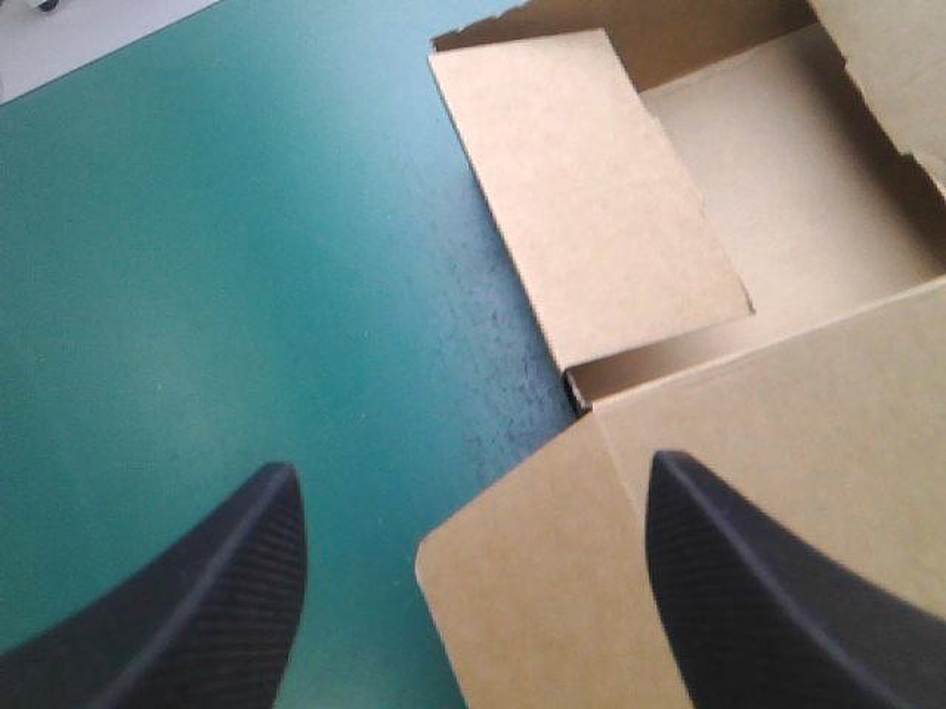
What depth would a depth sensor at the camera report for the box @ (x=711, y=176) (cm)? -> 42.5
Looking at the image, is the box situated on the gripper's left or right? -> right
